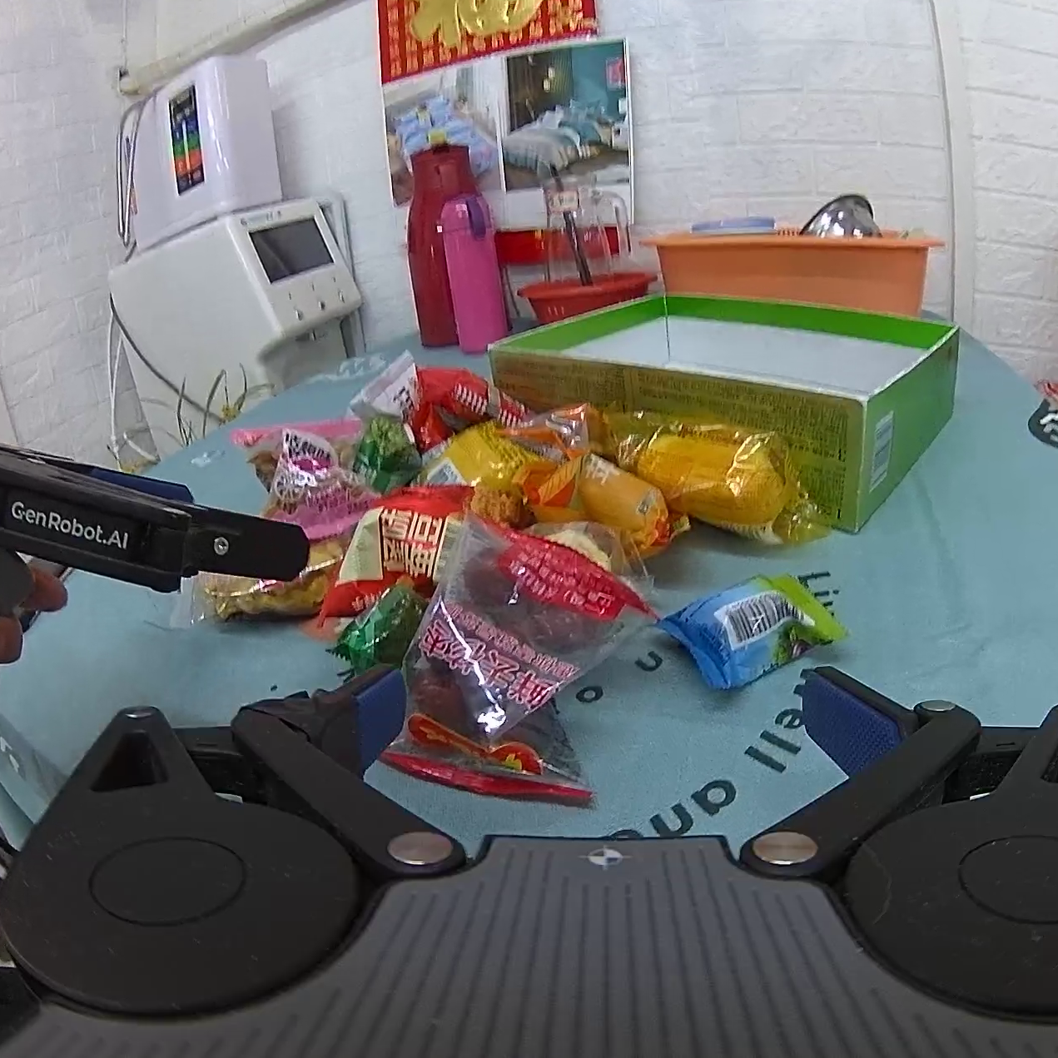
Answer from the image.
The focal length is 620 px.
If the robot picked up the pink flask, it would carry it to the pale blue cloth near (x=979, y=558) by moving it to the right in the frame.
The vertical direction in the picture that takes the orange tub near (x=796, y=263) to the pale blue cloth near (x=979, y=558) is down.
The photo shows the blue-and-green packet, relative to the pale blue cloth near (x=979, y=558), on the left.
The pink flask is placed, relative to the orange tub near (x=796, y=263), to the left in this shot.
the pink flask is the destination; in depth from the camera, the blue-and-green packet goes farther
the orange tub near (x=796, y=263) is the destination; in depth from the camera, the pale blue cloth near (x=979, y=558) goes farther
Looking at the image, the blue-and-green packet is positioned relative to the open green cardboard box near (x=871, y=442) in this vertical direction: down.
